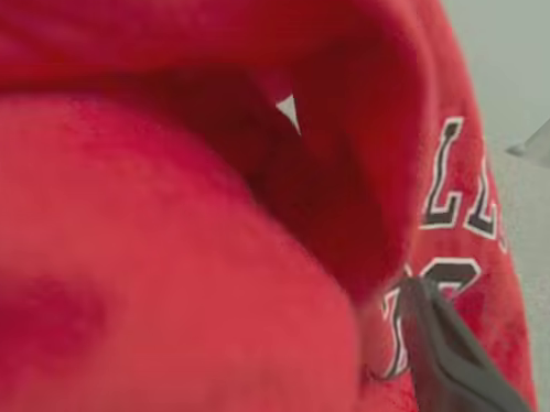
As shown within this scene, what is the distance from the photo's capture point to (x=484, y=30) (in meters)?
0.77

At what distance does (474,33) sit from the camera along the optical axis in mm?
761

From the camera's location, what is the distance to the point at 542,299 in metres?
0.30

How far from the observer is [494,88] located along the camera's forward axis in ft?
2.83

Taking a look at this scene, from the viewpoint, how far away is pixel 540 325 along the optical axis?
0.28m

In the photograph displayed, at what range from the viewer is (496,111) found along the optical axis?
903mm

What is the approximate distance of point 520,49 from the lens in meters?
0.81

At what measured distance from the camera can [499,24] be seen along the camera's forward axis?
767 mm
